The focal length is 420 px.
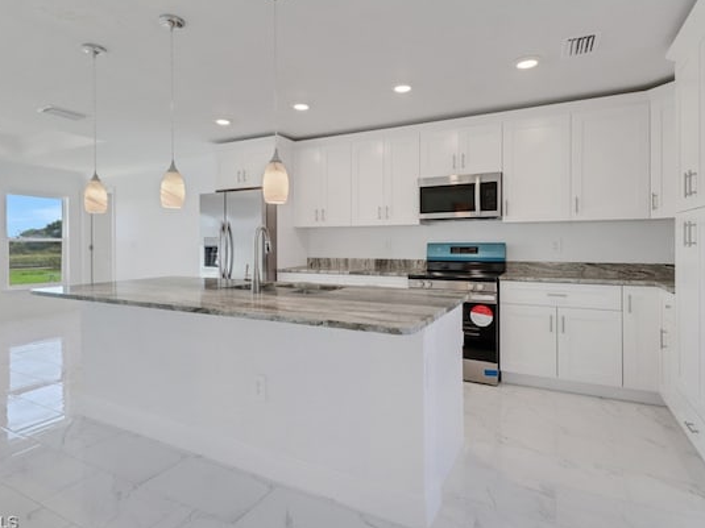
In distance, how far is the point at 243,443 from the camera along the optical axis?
83.7 inches

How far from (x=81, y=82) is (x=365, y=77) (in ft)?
6.77

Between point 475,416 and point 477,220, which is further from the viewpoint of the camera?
point 477,220

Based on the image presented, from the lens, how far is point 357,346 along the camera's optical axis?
182 centimetres

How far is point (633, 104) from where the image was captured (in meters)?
3.14

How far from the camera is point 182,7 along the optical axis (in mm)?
2071

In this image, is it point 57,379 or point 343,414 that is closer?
point 343,414

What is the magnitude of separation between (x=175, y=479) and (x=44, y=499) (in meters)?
0.54

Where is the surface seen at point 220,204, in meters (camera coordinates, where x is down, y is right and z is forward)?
(-0.66, -1.46, 4.61)

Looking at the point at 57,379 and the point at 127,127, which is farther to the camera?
the point at 127,127

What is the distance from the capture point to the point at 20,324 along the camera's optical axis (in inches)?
224

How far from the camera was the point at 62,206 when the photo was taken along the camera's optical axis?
6.82 m

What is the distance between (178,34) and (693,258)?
2.98 metres

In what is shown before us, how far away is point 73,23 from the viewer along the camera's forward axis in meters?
2.22

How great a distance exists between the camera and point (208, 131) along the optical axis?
14.0 ft

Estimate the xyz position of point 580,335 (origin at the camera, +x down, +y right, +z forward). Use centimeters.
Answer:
(54, 173, 318)

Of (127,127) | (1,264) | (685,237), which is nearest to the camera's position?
(685,237)

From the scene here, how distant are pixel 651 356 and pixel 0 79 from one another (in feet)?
16.5

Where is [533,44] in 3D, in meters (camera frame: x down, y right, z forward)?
(-1.30, 1.06, 2.45)

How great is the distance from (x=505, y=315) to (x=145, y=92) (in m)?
3.35

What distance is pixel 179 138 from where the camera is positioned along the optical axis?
4593mm

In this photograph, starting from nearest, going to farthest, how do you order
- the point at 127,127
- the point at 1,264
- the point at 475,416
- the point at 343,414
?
the point at 343,414 < the point at 475,416 < the point at 127,127 < the point at 1,264

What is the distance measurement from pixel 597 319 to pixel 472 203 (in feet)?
4.41
